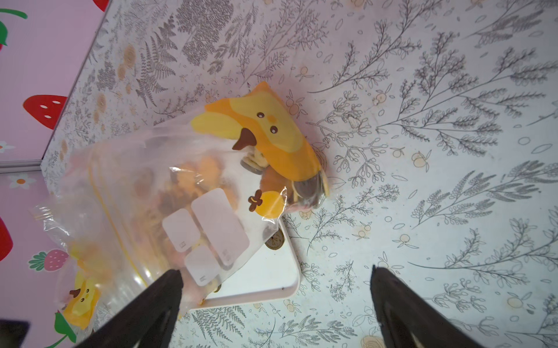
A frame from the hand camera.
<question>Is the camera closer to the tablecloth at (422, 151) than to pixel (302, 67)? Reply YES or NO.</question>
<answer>YES</answer>
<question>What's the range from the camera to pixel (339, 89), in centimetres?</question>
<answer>around 21.6 centimetres</answer>
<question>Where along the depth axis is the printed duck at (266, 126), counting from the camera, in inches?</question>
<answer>around 7.5 inches</answer>
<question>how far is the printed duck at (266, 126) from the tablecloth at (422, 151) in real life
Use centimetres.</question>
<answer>around 15.2 centimetres</answer>
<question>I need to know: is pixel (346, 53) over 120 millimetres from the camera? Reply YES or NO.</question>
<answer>YES</answer>
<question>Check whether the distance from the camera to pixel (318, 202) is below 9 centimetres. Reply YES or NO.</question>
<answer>NO</answer>
